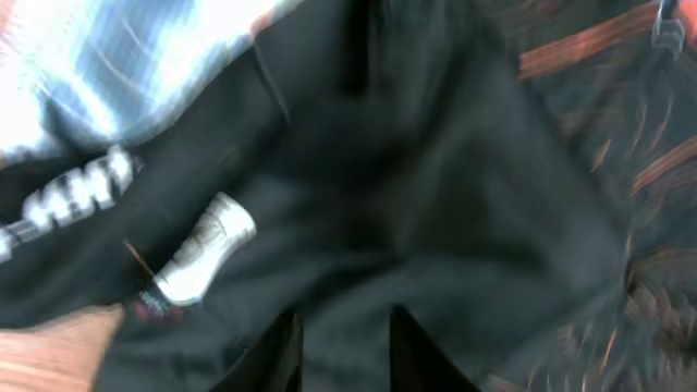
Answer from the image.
For this image, determine the depth of the point at [115, 32]. [cm] Return JSON.
Answer: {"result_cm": 10}
farther from camera: the point at [112, 323] or the point at [433, 299]? Return JSON.
Answer: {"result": "point at [433, 299]"}
Measure the point at [404, 28] to the point at [112, 323], straight line. [cm] Return JSON.
Answer: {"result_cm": 15}
Please tell me the depth of the point at [199, 309] as seen from the camera. [cm] Return JSON.
Answer: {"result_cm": 14}
Measure the point at [339, 84] to the point at [199, 309], straight line. [cm] Return JSON.
Answer: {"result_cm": 10}
